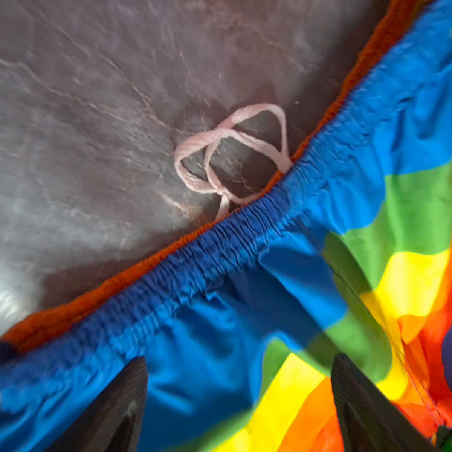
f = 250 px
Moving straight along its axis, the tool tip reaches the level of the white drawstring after eight centimetres.
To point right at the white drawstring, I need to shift one centimetre left and seven centimetres up.
